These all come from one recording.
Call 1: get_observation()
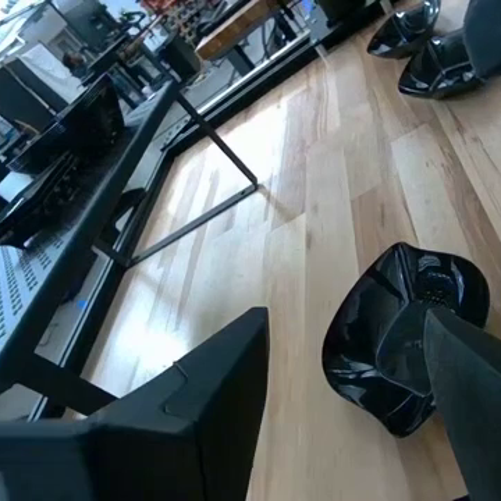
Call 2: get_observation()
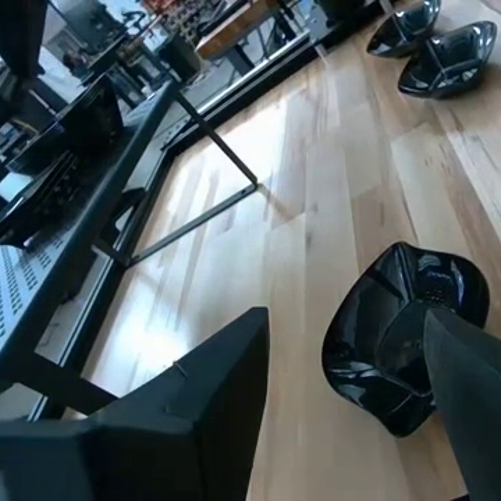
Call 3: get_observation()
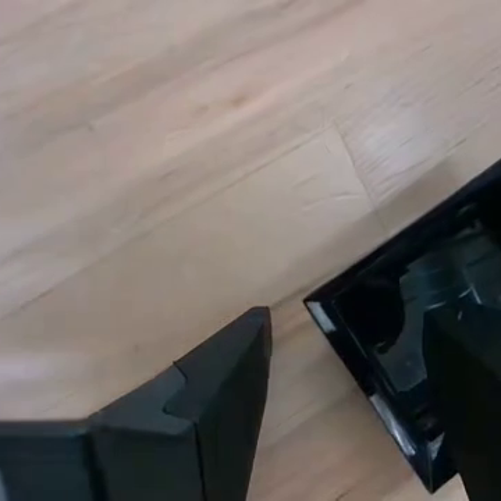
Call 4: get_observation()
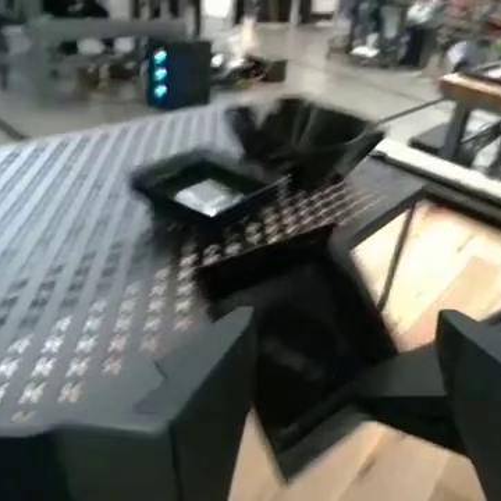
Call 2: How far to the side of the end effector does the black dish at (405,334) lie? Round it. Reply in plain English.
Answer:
The left-right offset of the black dish at (405,334) with respect to the end effector is 4 cm right.
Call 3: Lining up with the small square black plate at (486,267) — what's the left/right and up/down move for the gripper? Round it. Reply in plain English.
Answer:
The in-plane displacement between the gripper axis and the small square black plate at (486,267) amounts to 3 cm right and 1 cm up.
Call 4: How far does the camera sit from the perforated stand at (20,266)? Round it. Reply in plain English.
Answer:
From where the picture was taken, the perforated stand at (20,266) is about 20 cm away.
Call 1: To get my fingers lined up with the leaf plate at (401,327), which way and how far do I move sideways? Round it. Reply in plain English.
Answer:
Measured left/right from the fingertips, the leaf plate at (401,327) sits 4 cm right.
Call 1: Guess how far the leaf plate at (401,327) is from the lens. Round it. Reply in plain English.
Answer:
Measured from the camera, the leaf plate at (401,327) is 24 cm away.
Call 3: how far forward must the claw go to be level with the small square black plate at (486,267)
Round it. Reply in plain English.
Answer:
The remaining forward travel before the fingers are even with the small square black plate at (486,267) is 1 cm.
